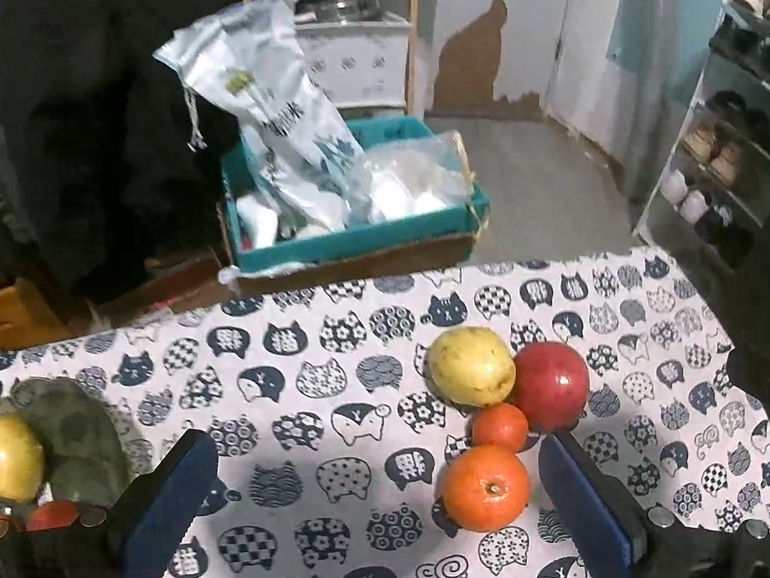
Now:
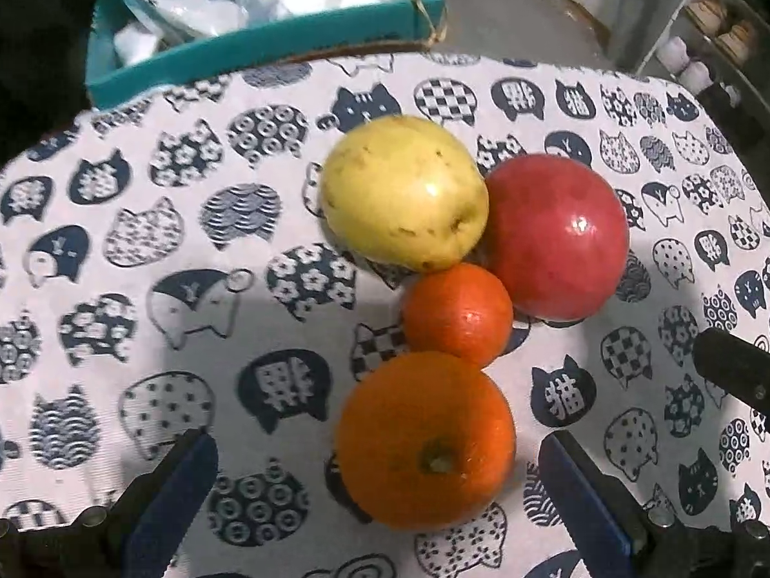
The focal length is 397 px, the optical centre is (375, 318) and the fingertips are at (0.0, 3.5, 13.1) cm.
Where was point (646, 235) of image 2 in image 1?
[618, 373]
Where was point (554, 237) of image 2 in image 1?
[549, 388]
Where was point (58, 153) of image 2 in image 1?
[248, 314]
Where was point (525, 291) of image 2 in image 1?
[534, 416]
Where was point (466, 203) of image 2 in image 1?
[505, 374]
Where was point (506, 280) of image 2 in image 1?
[524, 411]
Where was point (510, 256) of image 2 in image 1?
[526, 398]
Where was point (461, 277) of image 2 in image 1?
[502, 410]
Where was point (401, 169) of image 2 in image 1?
[475, 359]
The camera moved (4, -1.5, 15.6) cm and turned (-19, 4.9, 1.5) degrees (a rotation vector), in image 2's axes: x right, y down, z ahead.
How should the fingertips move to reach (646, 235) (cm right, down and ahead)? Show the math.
In image 1: (618, 373)
Lens distortion: noticeable, but triangulation still works here
Without the rotation = (618, 373) rotated by (19, -4.9, -1.5) degrees = (575, 235)
Disparity in x = 575 − 646 = -71 px
Pixels from centre = 575 − 375 = 200 px
Depth = (focal length × move right − pixels from centre × move ahead) ÷ disparity = (397 × 4 − 200 × 15.6) ÷ (-71) = (1588 − 3120) ÷ (-71) = -1532 ÷ (-71) = 21.6 cm
Right of the camera ≈ 18.1 cm
Down from the camera ≈ -5.5 cm
From the fingertips = (right, down, depth) − fingertips = (18.1, -5.5, 21.6) − (0.0, 3.5, 13.1) = (18.1, -9.0, 8.5) cm
Between the fingers? no
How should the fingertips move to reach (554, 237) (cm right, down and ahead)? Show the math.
In image 1: (549, 388)
Lens distortion: too large to triangulate
Depth by eye ≈ 13.5 cm
Right of the camera ≈ 6.6 cm
Down from the camera ≈ -3.0 cm
From the fingertips = (right, down, depth) − fingertips = (6.6, -3.0, 13.5) − (0.0, 3.5, 13.1) = (6.6, -6.5, 0.4) cm
Between the fingers? no
